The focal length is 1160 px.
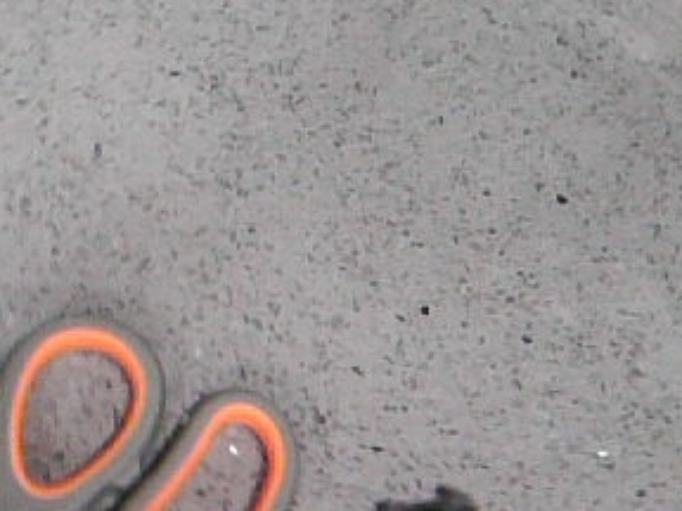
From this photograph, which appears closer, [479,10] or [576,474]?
[576,474]

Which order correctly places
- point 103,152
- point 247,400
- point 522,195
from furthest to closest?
1. point 522,195
2. point 103,152
3. point 247,400

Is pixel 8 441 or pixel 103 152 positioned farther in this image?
pixel 103 152

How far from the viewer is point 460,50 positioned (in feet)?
1.216

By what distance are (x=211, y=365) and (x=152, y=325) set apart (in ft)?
0.062

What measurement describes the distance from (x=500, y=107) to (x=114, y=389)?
0.151 meters

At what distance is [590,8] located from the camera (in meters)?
0.394

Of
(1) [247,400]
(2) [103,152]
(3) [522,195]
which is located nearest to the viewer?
(1) [247,400]

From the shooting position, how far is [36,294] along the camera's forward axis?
0.973 ft

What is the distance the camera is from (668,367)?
345 mm

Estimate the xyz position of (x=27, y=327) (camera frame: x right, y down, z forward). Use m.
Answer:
(-0.080, 0.018, 0.292)

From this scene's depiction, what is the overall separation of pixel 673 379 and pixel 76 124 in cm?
18.3

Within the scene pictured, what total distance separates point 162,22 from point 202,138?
0.130 feet

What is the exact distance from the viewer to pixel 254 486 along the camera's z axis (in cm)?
29.4

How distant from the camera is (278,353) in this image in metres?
0.311

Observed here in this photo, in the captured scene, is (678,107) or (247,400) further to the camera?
(678,107)

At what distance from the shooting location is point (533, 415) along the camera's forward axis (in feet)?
1.068

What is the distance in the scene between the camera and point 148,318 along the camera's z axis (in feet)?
0.996

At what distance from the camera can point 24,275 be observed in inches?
11.72

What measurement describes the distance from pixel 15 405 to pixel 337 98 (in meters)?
0.136

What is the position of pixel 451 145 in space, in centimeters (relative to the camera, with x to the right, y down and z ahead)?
(3.3, -3.3, 35.5)

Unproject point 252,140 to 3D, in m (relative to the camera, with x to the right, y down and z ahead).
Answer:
(-0.026, -0.033, 0.335)

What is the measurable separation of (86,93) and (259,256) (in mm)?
68
